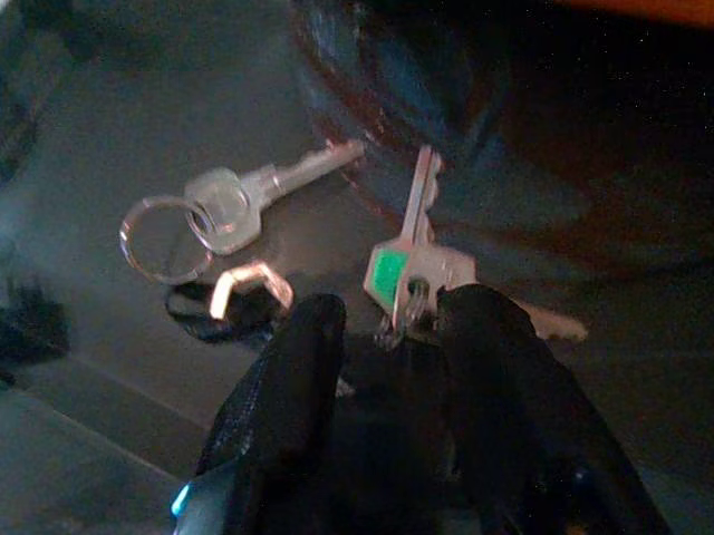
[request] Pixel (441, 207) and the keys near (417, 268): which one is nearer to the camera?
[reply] The keys near (417, 268)
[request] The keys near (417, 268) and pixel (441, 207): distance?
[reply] 3.1 centimetres
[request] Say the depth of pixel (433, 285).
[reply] 11.5 centimetres
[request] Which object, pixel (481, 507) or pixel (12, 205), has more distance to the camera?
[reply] Pixel (12, 205)
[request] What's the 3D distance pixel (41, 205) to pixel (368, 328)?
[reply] 11.2 centimetres
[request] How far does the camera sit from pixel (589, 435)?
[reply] 6.2 centimetres
